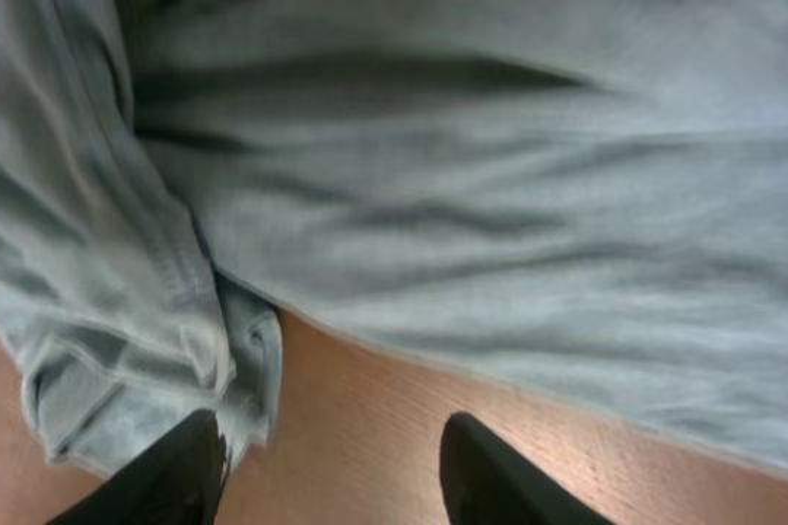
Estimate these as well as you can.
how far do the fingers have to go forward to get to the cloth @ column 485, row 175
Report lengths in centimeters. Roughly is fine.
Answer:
Along where the gripper points, the separation between its tips and the cloth @ column 485, row 175 is 7 centimeters.
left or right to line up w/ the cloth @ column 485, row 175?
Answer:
Measured against the claw, the cloth @ column 485, row 175 lies right.
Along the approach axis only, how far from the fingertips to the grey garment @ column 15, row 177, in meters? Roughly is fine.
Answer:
In the pointing direction, the distance still to close between the jaws and the grey garment @ column 15, row 177 is 0.05 meters.
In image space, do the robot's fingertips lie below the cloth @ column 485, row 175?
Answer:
Yes.
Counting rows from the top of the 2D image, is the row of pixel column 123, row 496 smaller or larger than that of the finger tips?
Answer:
The row number is larger for pixel column 123, row 496.
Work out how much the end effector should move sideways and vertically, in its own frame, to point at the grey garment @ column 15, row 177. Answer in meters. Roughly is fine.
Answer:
Aligning the claw with the grey garment @ column 15, row 177 in the gripper's frame takes 0.08 meters left and 0.04 meters up.
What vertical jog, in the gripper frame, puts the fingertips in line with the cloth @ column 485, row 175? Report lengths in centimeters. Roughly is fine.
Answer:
The up/down move of the end effector in its own frame that lines it up with the cloth @ column 485, row 175 is 4 centimeters up.
